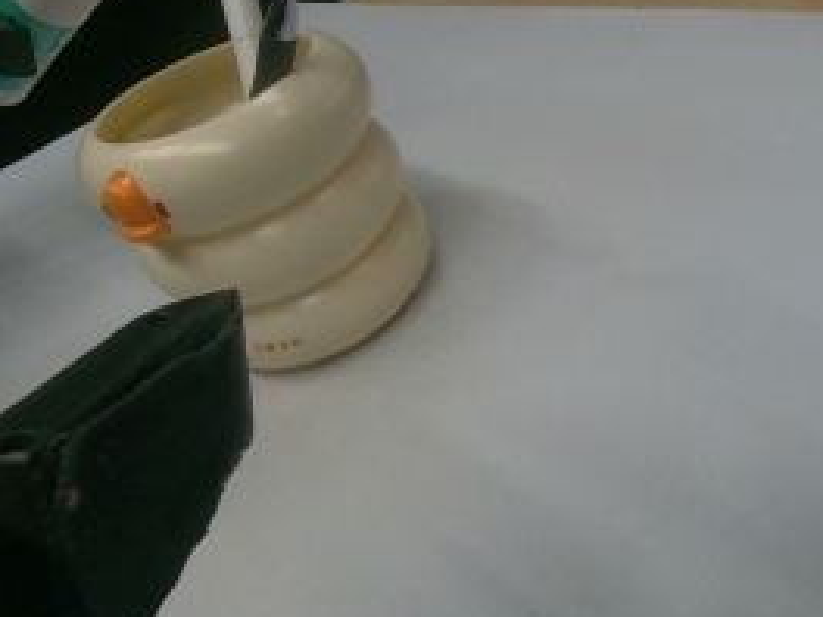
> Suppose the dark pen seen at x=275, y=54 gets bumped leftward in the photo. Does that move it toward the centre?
no
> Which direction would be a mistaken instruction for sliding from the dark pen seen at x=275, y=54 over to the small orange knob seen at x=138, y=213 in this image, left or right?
right
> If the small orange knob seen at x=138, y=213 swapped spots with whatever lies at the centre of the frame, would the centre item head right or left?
left
